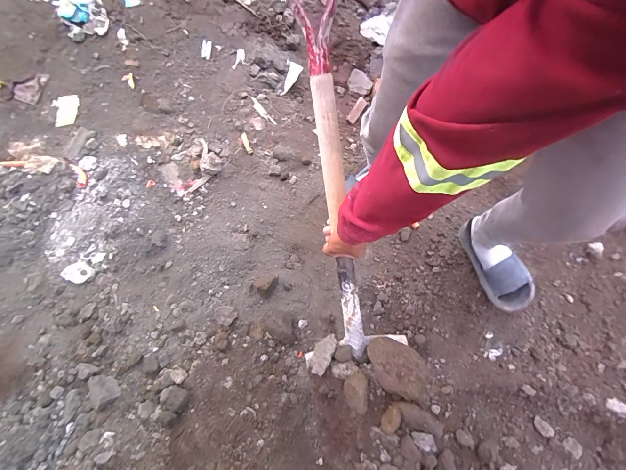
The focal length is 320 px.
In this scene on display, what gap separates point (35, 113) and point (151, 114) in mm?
430

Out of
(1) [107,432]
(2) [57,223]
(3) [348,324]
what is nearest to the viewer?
(3) [348,324]

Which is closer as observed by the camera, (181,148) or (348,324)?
(348,324)

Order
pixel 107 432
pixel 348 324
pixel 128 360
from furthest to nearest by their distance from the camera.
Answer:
pixel 128 360
pixel 107 432
pixel 348 324

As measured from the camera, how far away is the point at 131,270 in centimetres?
99.8

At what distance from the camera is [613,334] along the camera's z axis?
951mm

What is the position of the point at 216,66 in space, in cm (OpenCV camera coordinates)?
(-36.0, -62.7, 118.0)

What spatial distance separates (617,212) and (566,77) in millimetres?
423

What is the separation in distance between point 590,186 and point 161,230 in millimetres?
1037

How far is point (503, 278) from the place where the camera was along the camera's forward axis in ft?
2.935

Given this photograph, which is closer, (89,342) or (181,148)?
(89,342)

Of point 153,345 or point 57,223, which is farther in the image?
point 57,223

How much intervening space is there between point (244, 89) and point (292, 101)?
0.178 m

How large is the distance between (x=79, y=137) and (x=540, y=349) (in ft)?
5.357

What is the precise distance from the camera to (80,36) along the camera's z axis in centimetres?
120.9

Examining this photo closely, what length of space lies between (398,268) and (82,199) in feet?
3.417

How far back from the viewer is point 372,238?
49.7 cm

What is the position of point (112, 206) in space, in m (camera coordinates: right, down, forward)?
(-0.646, -0.090, 1.021)

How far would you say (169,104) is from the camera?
3.765ft

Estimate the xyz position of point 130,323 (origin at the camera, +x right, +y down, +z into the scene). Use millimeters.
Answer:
(-547, 266, 952)

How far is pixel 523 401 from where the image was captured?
0.874 metres

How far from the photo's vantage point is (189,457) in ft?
2.514

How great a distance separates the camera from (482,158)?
0.238 m
